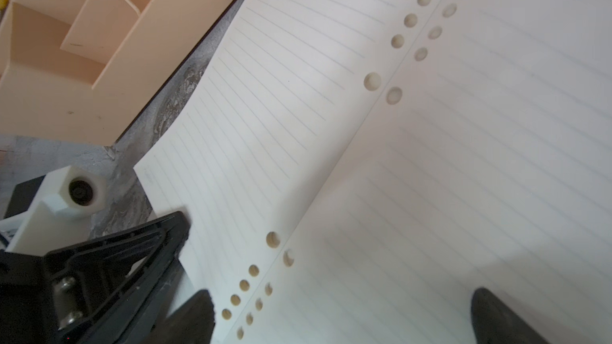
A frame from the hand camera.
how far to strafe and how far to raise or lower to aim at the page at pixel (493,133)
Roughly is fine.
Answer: 6cm right; 5cm up
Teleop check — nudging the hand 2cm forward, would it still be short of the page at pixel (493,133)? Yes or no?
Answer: yes
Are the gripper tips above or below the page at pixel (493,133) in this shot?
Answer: below
